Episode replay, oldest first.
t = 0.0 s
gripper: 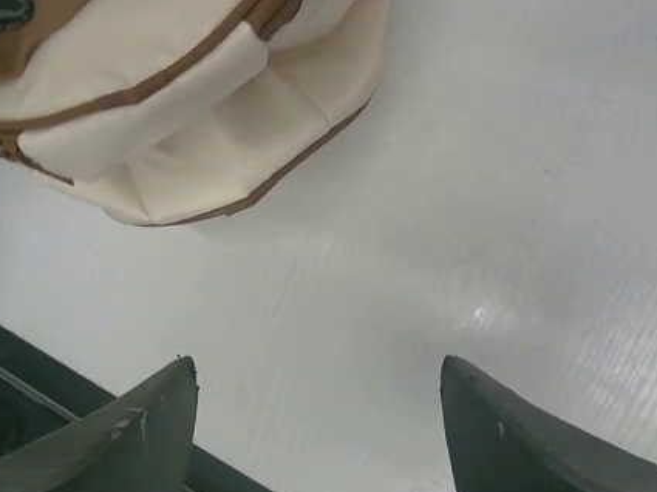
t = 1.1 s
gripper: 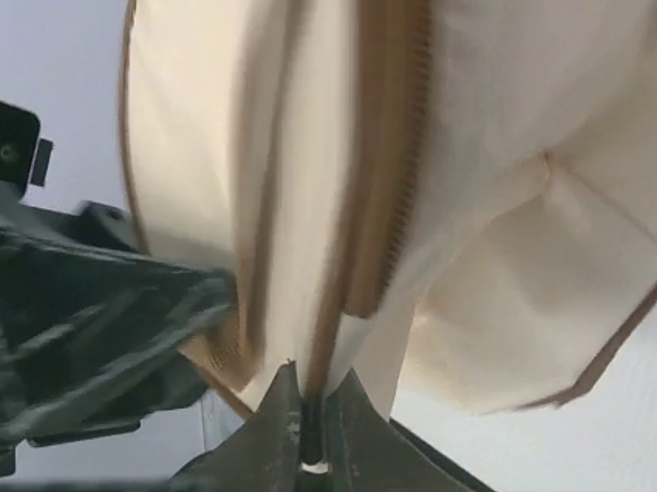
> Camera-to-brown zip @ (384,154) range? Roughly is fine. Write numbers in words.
One hundred eleven millimetres.
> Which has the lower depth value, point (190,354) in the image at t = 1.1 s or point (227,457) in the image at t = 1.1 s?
Point (227,457) in the image at t = 1.1 s.
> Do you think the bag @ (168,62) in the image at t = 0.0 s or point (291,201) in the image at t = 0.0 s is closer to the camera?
The bag @ (168,62) in the image at t = 0.0 s.
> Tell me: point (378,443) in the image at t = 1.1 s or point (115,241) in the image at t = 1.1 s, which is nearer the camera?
Point (378,443) in the image at t = 1.1 s.
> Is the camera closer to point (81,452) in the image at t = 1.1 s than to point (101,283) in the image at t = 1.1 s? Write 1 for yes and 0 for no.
0
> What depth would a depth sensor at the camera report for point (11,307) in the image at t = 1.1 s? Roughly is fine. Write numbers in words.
Two hundred millimetres.
